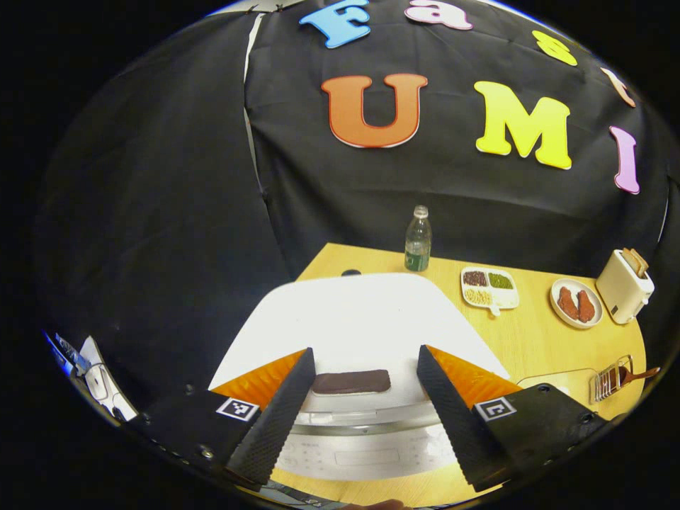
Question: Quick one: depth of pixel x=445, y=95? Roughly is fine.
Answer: About 0.42 metres.

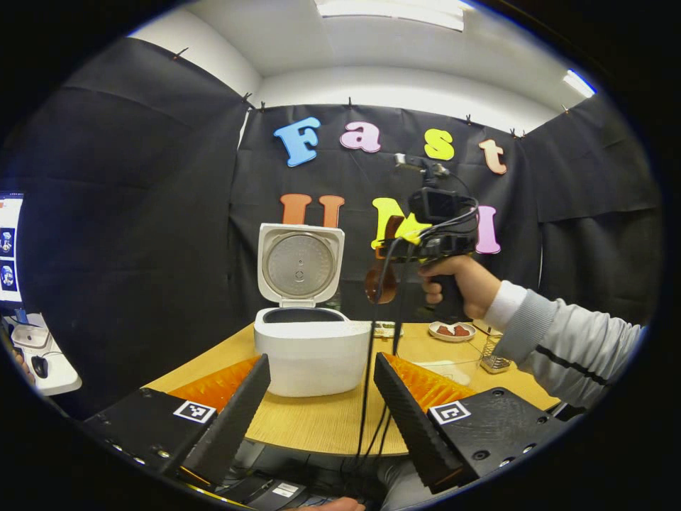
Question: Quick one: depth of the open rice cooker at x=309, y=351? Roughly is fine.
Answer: About 0.34 metres.

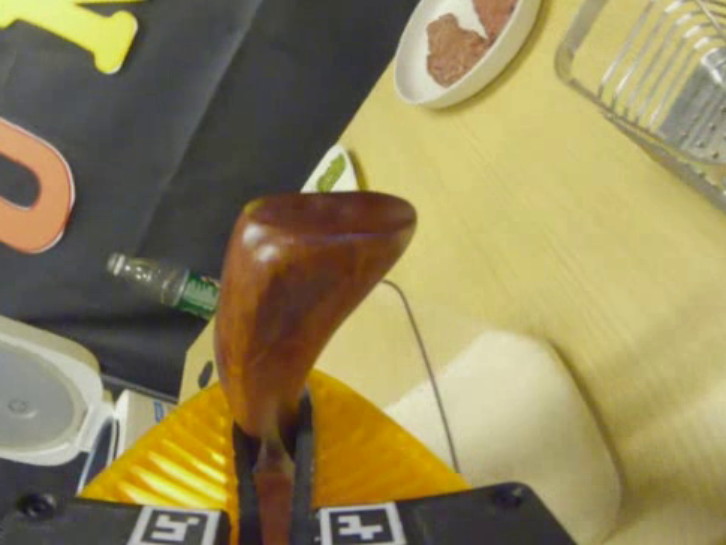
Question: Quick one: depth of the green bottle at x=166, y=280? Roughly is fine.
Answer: About 0.60 metres.

